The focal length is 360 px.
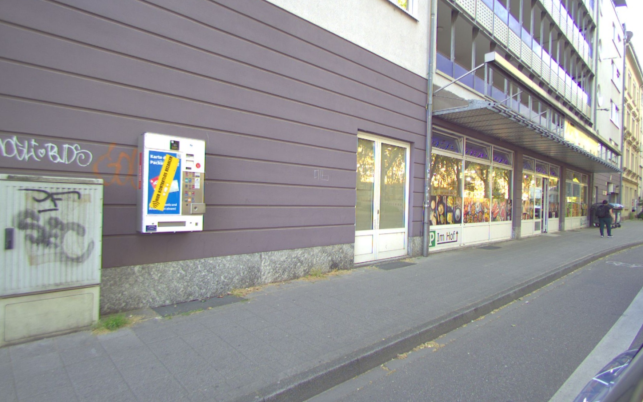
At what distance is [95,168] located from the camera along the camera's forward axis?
364 cm

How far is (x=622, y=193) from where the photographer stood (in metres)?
30.0

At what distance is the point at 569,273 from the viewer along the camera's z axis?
791cm

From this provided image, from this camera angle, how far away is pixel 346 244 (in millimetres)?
6436

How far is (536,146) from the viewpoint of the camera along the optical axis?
43.8 feet

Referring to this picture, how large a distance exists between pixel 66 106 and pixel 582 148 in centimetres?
1589

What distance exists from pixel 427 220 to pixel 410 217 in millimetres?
452

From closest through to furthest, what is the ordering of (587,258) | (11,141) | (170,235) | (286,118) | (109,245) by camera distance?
(11,141) < (109,245) < (170,235) < (286,118) < (587,258)

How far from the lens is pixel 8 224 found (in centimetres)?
293

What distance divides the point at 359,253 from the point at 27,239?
499 cm

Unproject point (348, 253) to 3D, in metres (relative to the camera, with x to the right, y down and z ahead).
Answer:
(0.49, 0.90, 6.47)

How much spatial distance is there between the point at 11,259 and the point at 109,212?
938mm

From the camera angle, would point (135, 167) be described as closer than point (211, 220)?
Yes

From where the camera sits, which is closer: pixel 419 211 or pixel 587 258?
pixel 419 211

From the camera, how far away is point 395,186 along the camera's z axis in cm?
771

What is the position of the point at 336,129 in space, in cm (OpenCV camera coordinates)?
(27, -118, 619)

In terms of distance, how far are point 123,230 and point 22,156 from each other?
110 cm

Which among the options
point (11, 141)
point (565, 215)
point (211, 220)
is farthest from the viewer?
point (565, 215)

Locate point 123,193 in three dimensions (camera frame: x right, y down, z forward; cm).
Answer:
(-214, -7, 385)

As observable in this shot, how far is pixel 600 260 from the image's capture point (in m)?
9.74

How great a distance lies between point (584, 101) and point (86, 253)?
953 inches

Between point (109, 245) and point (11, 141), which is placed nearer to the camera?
point (11, 141)

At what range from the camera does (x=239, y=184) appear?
485cm
